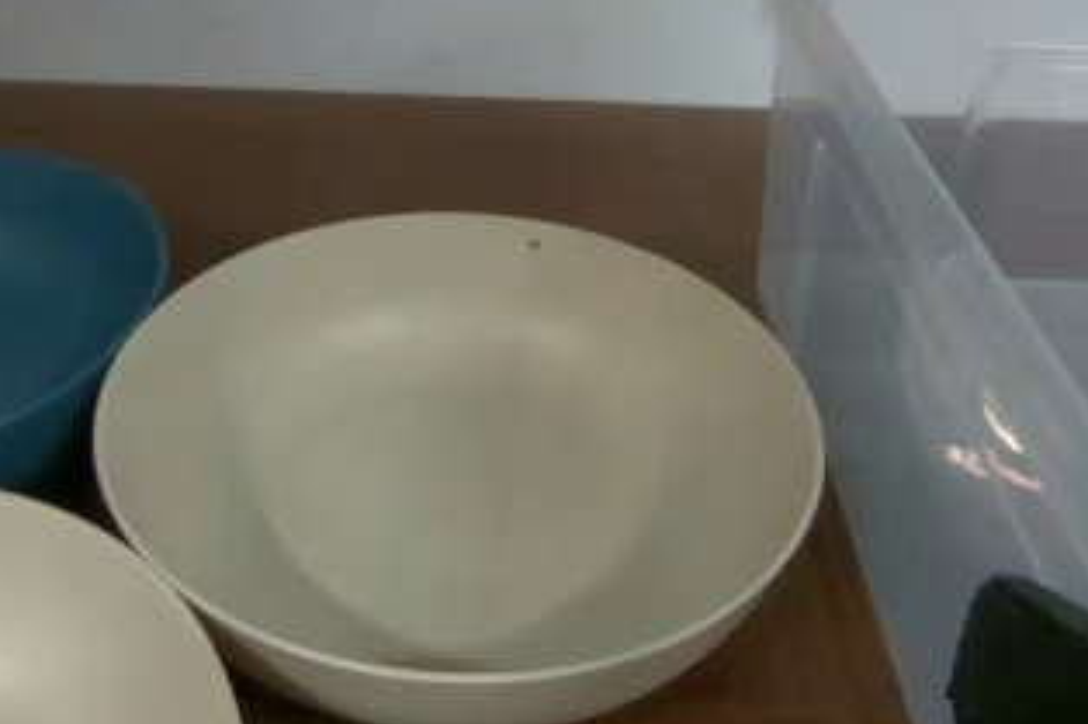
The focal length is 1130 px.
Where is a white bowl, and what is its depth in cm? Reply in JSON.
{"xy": [455, 434], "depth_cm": 37.2}
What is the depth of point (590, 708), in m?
0.251
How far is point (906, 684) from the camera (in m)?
0.285
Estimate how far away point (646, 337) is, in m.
0.376
